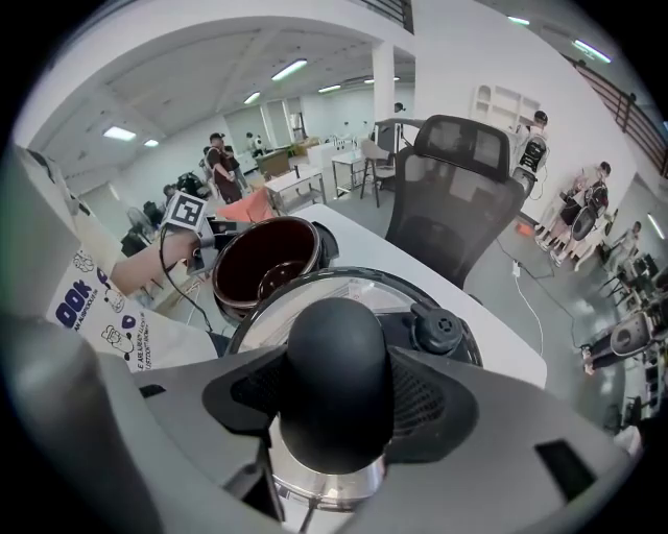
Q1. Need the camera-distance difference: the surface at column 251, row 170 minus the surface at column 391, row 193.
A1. It's 2.52 m farther away.

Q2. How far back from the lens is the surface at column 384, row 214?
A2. It's roughly 2.01 m from the lens.

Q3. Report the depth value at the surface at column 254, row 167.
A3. 4.90 m from the camera.

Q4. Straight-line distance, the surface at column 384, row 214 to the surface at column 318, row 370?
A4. The distance is about 2.18 m.

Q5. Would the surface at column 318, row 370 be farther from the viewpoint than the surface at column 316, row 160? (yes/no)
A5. No.

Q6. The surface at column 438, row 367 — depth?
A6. 0.05 m from the camera.

